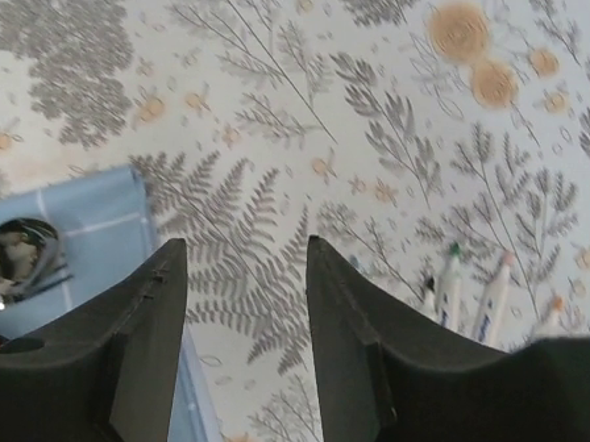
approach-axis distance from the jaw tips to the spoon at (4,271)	7 cm
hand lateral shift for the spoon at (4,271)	Left by 14 cm
